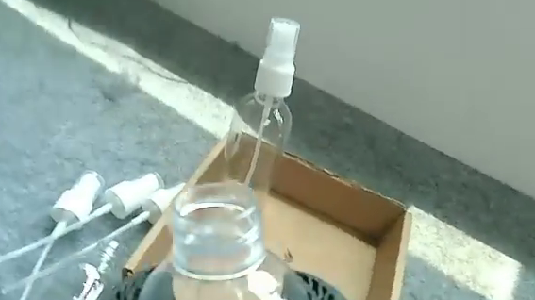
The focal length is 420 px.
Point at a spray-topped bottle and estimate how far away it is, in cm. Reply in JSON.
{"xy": [261, 124], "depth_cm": 27.8}
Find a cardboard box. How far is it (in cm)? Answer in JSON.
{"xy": [339, 232], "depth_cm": 34.4}
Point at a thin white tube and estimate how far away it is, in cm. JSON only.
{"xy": [106, 208], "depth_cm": 29.8}
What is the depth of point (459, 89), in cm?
41.2
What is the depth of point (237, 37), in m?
0.501
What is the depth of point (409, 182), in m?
0.411
